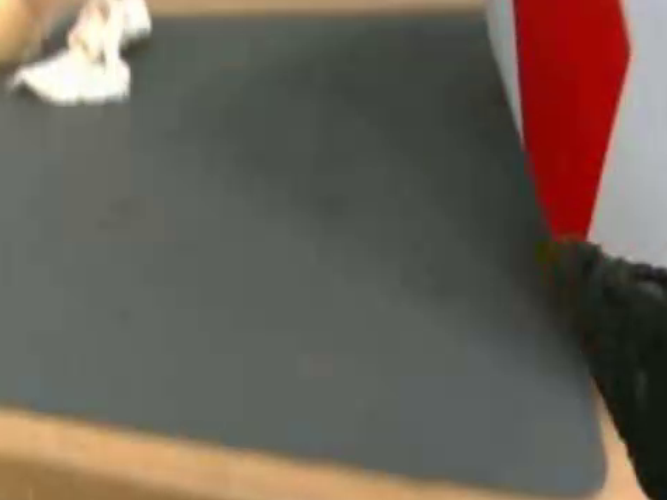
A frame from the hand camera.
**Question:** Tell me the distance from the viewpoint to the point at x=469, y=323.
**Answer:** I'd estimate 25.8 cm.

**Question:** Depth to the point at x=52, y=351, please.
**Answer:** It's roughly 24.1 cm from the lens.

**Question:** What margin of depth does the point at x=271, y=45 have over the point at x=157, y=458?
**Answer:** The point at x=271, y=45 is farther by 28.7 cm.

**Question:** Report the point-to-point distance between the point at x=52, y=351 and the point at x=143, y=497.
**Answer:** Estimated: 6.5 cm.

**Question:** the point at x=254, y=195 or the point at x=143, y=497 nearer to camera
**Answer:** The point at x=143, y=497 is closest.

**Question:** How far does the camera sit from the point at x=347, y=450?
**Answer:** Maybe 21.3 cm.

